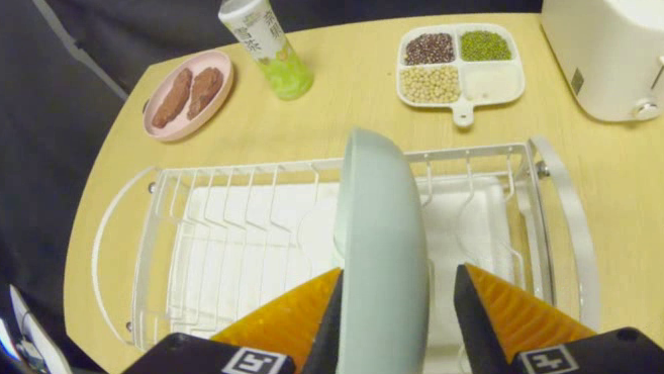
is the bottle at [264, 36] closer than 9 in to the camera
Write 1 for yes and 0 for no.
0

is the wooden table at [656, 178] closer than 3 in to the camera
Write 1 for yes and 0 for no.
0

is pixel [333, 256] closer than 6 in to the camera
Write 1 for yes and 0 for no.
0

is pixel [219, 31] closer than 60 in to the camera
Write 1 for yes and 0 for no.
1

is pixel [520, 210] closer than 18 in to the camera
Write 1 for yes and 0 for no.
1

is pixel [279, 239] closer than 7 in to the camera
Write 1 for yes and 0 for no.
0

